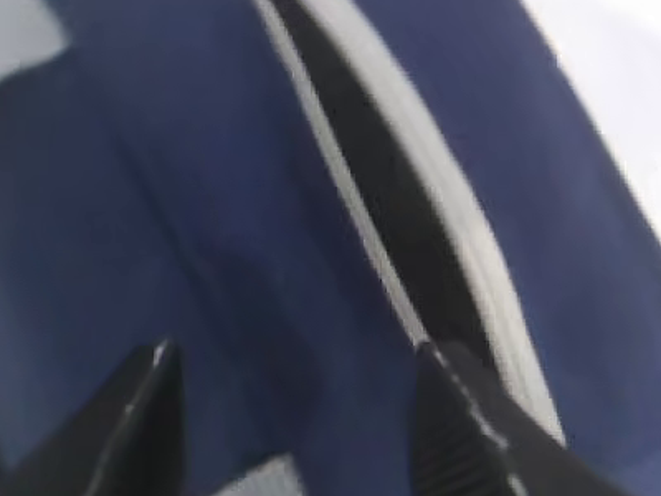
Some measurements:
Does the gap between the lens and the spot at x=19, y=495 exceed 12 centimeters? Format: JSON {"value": false}
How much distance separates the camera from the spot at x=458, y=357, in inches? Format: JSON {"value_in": 4.4}
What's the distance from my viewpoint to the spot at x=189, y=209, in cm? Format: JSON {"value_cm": 14.0}
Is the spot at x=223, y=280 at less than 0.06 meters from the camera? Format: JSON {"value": false}
